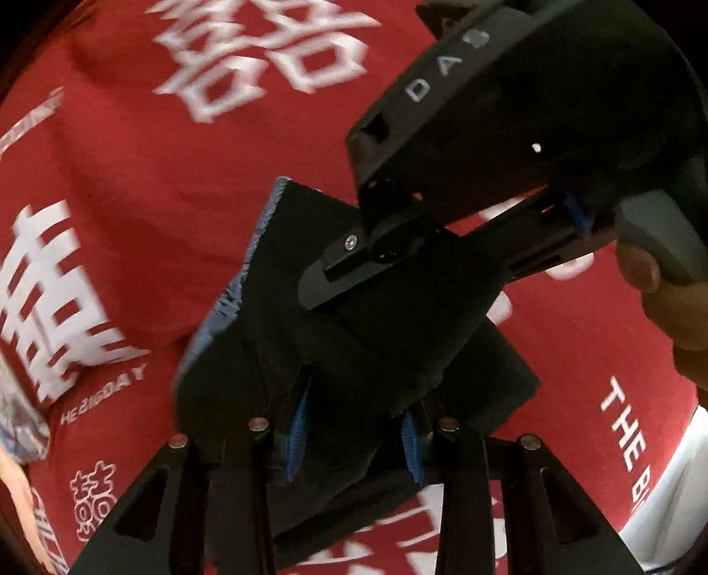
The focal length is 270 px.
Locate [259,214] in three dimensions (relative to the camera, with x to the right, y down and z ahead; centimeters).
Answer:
(-10.4, -9.3, 26.9)

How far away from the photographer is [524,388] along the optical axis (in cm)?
17.8

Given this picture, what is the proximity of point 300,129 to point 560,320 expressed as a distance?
0.348 meters

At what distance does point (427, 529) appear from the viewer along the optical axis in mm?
159

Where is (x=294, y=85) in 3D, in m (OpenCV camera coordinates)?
(-0.064, -0.222, 0.210)

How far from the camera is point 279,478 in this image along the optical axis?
0.216ft

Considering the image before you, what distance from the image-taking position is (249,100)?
0.674 feet

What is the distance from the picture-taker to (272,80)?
201mm

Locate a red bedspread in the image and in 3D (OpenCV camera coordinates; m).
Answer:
[177,186], at (-0.188, -0.121, 0.223)

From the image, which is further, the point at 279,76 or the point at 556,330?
the point at 556,330

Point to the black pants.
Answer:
[354,336]

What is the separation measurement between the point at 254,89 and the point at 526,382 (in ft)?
1.208

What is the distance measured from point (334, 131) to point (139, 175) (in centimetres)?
22.1

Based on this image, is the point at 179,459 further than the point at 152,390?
No

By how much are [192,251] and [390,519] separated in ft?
1.091

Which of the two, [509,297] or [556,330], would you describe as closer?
[556,330]

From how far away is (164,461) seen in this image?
5.2 centimetres

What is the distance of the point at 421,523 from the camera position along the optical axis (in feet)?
0.536

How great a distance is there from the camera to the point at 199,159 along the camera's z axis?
0.219 meters
